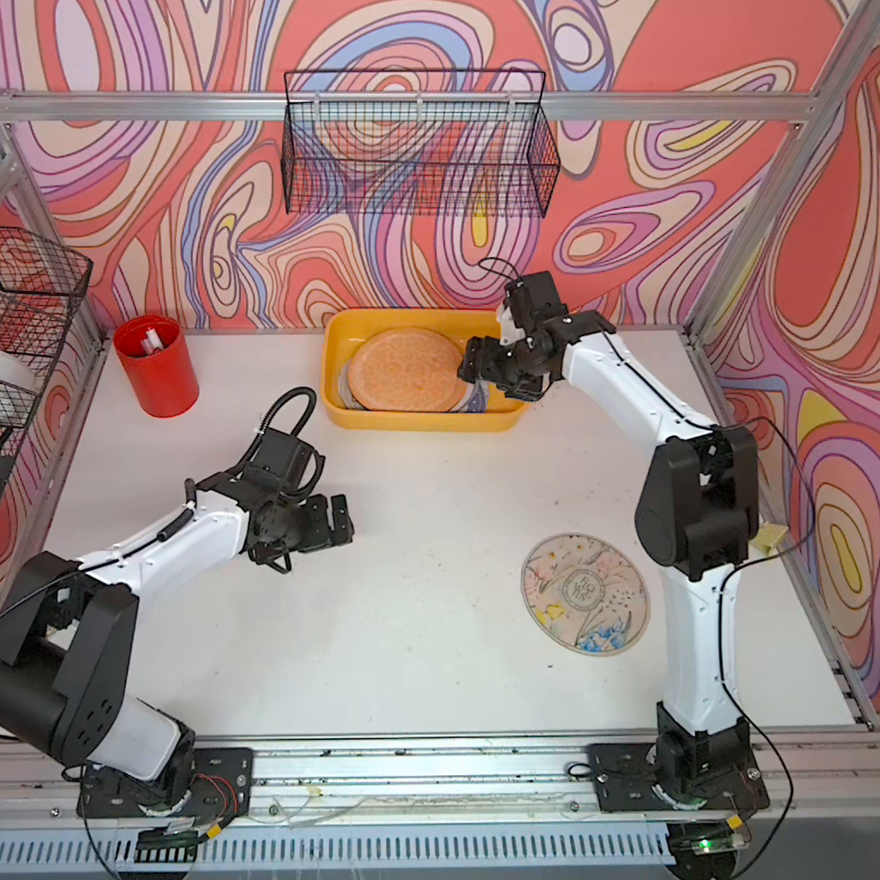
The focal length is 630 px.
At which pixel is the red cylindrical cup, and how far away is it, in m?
(155, 352), 1.020 m
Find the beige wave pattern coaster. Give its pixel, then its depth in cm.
(582, 592), 89.8 cm
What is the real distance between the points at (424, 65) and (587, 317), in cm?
44.6
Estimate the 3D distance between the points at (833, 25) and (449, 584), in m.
0.925
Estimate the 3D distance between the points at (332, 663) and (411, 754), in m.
0.148
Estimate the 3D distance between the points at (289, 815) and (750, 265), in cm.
111.1
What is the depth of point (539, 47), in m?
0.883
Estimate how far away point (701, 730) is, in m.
0.643
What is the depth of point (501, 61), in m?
0.898
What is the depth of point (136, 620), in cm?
46.6
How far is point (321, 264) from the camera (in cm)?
115.6
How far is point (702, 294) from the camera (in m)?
1.211
